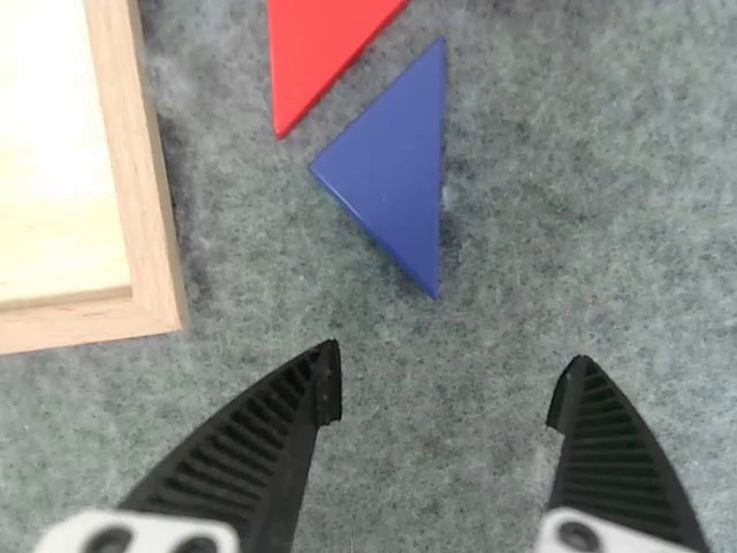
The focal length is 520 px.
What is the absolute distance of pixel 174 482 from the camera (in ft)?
0.281

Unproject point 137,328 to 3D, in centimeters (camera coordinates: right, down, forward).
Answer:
(-6.2, 1.3, 13.4)

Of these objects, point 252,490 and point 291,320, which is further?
point 291,320

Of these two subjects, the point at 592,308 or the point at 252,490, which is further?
the point at 592,308

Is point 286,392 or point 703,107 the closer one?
point 286,392

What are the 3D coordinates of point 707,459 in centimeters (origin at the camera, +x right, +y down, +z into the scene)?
(10.2, 5.7, 16.2)

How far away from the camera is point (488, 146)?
0.145 meters

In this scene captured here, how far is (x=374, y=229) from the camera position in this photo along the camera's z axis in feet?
0.443

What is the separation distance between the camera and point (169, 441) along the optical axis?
0.473ft

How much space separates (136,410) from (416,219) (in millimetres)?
92

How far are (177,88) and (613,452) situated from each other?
130 mm

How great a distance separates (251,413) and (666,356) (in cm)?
12.3

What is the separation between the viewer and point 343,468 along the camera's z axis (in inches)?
5.91

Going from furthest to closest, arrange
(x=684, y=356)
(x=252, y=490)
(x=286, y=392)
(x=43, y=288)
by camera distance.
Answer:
(x=684, y=356), (x=43, y=288), (x=286, y=392), (x=252, y=490)

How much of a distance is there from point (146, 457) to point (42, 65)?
0.106m

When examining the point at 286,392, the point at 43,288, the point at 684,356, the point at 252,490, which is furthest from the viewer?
the point at 684,356

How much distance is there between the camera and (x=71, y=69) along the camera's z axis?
0.131m

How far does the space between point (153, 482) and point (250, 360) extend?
2.40 inches

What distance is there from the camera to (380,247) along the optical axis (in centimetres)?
14.5

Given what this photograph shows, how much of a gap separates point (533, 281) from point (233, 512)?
0.102 meters

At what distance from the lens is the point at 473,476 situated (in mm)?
155

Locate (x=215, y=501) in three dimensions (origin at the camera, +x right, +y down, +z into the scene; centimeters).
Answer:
(-2.6, 3.6, 8.3)

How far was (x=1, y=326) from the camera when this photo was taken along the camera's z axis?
13.4 cm
